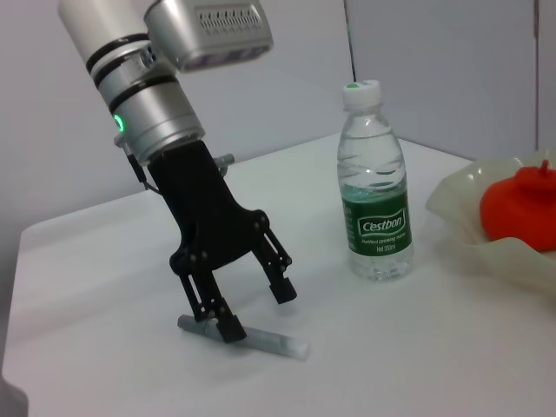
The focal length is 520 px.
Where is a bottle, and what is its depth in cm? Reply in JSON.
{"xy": [371, 164], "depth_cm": 44.8}
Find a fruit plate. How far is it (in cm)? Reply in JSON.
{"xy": [512, 261], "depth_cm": 42.4}
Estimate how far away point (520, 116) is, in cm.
62.0
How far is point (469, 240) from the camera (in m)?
0.472
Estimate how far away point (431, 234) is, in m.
0.557
